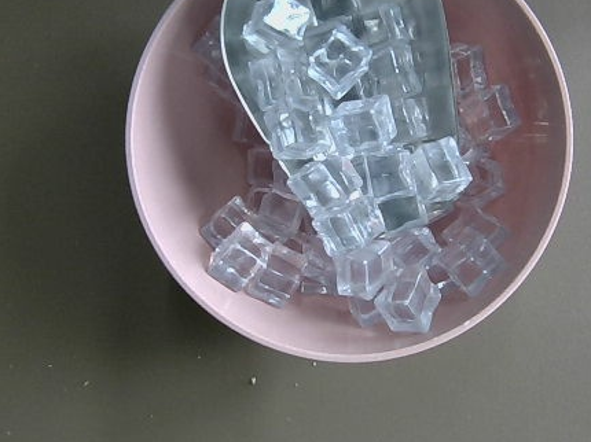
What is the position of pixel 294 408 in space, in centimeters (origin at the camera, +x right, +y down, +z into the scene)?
(0.0, 11.1, 37.5)

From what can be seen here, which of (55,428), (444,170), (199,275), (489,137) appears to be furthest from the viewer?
(55,428)

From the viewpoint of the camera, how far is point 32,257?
0.391 m

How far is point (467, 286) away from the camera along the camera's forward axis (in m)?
0.293

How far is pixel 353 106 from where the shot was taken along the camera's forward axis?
11.18 inches

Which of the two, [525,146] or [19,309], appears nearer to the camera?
[525,146]

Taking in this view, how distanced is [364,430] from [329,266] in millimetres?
118

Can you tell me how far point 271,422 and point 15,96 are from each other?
0.246 m

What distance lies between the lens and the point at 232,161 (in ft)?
1.184

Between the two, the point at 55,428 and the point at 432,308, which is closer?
the point at 432,308

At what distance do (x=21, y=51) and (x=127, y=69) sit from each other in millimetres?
64

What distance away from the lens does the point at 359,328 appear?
0.310 m

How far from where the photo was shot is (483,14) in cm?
30.0

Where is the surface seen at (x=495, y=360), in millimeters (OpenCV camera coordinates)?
(118, 83, 366)

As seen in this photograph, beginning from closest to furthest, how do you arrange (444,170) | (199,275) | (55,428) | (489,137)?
(444,170)
(199,275)
(489,137)
(55,428)

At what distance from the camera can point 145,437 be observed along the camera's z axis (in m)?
0.382

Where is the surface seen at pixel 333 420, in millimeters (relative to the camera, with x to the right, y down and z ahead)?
(22, 118, 373)

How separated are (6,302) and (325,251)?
0.669 feet

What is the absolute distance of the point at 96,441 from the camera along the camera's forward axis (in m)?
0.384

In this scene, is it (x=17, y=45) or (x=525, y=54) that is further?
(x=17, y=45)

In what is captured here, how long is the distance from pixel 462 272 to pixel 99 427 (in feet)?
0.769

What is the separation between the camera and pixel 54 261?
390 mm

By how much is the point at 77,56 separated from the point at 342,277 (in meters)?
0.217
